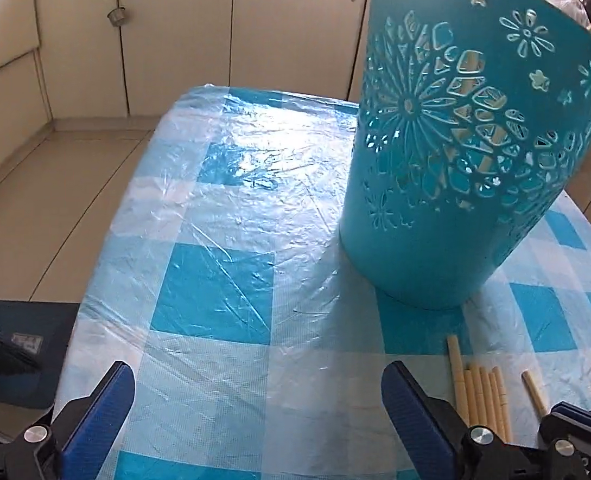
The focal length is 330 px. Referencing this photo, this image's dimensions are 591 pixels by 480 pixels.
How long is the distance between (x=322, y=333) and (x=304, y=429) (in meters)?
0.047

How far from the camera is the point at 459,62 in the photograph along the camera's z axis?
8.8 centimetres

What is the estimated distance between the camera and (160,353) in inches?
5.04

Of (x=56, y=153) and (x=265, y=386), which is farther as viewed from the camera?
(x=56, y=153)

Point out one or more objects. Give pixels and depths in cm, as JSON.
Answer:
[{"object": "blue-checked table", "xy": [215, 290], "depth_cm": 15.7}, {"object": "chopsticks", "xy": [483, 399], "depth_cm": 13.3}, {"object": "teal plastic basket", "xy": [464, 139], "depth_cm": 10.4}]

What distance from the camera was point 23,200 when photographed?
0.770 meters

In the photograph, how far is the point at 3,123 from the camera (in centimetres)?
74.0

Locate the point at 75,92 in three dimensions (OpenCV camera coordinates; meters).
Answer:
(-0.772, -0.569, 0.938)

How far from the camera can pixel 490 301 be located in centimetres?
18.4

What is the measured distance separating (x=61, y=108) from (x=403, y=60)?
134.9cm

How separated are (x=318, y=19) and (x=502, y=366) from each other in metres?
0.948

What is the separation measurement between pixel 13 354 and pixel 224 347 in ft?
1.286

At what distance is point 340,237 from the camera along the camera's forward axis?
0.199 m

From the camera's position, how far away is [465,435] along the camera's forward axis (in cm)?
6.6

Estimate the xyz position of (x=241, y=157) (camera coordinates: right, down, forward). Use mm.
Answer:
(-39, -62, 241)

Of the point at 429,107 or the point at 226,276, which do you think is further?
the point at 226,276

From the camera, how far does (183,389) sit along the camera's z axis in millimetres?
119

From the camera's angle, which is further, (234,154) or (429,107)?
(234,154)
